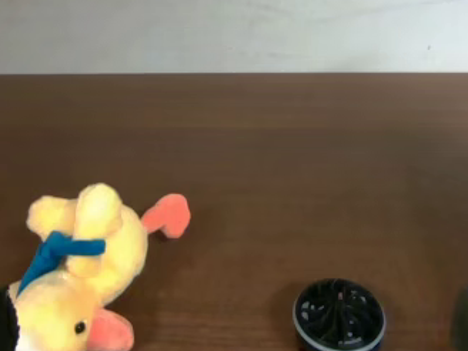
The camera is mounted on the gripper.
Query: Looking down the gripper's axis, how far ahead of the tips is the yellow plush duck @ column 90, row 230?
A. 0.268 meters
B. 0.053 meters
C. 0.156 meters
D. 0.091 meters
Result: C
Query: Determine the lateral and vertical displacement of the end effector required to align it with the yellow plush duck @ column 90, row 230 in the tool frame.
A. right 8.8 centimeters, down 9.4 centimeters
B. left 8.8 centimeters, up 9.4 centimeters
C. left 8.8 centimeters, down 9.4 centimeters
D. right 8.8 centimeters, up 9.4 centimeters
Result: C
